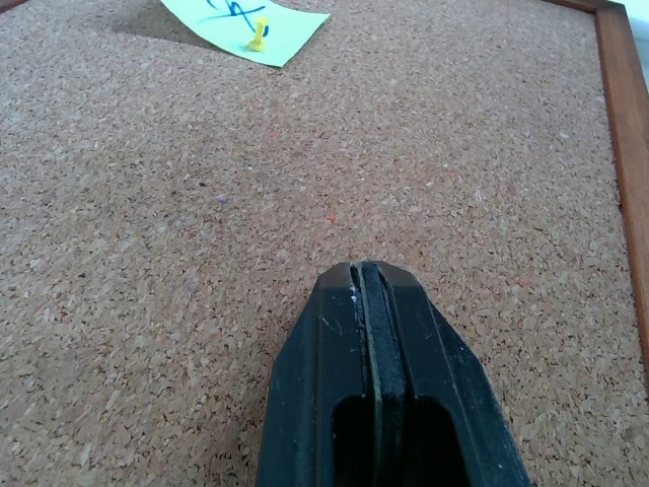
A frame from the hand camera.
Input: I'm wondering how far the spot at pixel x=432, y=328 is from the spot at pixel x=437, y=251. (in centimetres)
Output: 5 cm
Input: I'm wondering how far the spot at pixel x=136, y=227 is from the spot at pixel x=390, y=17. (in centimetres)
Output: 17 cm
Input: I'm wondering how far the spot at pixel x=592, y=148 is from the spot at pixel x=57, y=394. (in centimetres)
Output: 19 cm
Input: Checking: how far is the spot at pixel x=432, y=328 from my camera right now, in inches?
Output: Roughly 3 in from the viewpoint.
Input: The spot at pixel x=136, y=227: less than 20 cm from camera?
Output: yes
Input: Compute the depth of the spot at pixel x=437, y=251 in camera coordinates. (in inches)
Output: The depth is 5 in.
